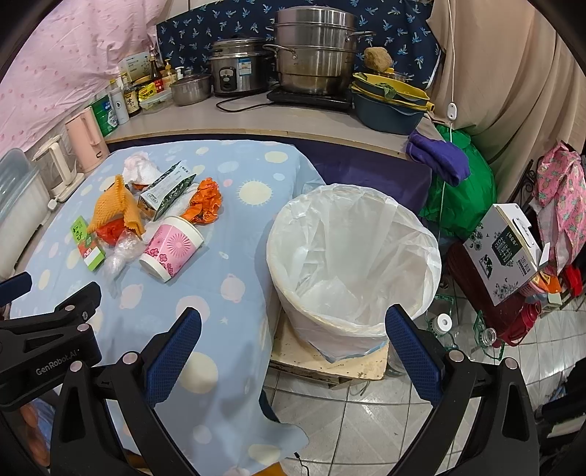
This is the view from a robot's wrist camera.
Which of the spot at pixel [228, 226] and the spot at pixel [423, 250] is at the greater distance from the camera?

the spot at pixel [228, 226]

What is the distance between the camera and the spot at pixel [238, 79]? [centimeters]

roughly 67.4 centimetres

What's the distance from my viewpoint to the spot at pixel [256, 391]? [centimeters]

roughly 24.0 centimetres

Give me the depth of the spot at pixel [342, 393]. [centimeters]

roughly 78.7 centimetres

